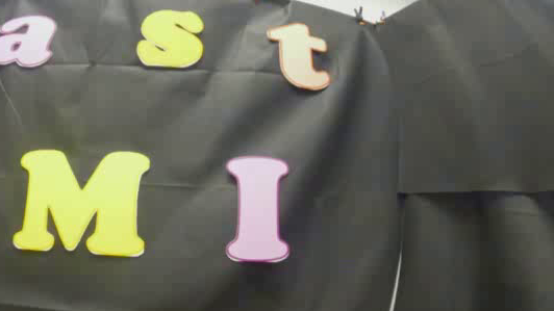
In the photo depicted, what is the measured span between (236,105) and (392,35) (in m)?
0.696

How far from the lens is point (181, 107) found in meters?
0.891

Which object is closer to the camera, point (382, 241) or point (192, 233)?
point (192, 233)

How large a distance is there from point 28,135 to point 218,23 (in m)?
0.709

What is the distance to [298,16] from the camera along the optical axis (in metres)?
1.121

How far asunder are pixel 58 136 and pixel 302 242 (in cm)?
72.4

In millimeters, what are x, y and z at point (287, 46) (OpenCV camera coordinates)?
(64, -407, 1052)

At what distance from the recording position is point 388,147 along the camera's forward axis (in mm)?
1017

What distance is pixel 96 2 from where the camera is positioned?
36.63 inches

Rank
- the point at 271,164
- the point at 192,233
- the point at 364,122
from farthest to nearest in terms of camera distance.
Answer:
the point at 364,122 → the point at 271,164 → the point at 192,233

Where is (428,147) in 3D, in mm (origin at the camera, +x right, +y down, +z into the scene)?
(446, -58, 903)

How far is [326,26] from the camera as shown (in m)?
1.135

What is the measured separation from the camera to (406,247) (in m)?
0.898

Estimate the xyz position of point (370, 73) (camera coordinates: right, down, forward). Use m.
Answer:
(0.339, -0.332, 1.100)

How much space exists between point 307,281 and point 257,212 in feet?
0.813

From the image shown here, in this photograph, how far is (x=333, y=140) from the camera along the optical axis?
38.06 inches

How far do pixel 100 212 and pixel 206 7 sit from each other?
84.5 cm

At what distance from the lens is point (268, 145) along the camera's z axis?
917mm

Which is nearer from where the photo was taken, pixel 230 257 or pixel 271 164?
pixel 230 257

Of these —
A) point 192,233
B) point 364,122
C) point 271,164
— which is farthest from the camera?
point 364,122

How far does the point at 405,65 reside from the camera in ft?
3.419

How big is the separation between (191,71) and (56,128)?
1.386 feet
